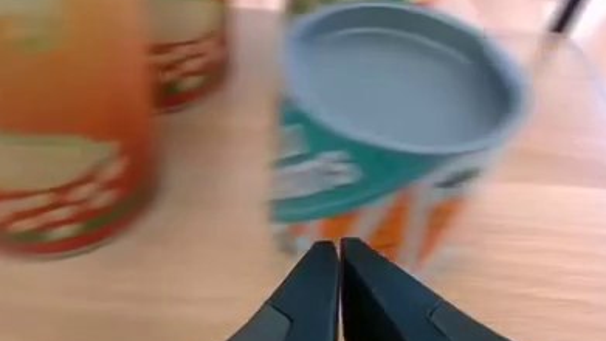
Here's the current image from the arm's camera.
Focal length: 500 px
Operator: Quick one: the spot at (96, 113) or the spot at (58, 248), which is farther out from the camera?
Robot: spot at (58, 248)
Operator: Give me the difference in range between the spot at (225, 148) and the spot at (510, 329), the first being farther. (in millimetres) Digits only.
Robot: 41
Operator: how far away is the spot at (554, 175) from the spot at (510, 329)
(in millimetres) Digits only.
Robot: 75
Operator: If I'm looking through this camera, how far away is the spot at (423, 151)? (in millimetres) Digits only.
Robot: 109
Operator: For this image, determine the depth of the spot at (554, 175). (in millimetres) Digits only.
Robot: 194
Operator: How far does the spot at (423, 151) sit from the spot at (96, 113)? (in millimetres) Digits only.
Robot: 78
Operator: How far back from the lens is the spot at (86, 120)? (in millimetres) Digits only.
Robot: 121
